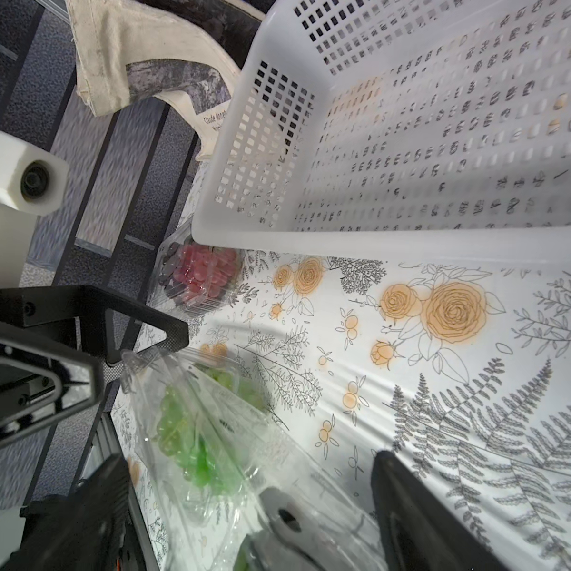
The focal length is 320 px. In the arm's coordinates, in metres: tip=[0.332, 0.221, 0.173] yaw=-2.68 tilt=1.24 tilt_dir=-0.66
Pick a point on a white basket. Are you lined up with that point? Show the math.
White basket: at (500, 125)
Where the gripper would land if lowered straight down: (470, 487)
Offset right in the image ≈ 0.089 m
Offset up in the image ≈ 0.202 m
Image right, in the arm's axes = (cos(yaw), sin(yaw)) = (cos(-2.68), sin(-2.68)) = (-0.895, -0.445)
Image up, in the arm's axes = (-sin(yaw), cos(yaw)) = (0.445, -0.895)
Move = offset right * image right + offset up * image up = 0.089 * (-0.895, -0.445) + 0.202 * (0.445, -0.895) = (0.010, -0.220) m
New position = tip + move = (0.332, 0.221) + (0.010, -0.220) = (0.342, 0.001) m
Length of the move = sqrt(0.010^2 + (-0.220)^2) = 0.220 m
Lined up (within 0.02 m)? 0.220 >= 0.02, so no
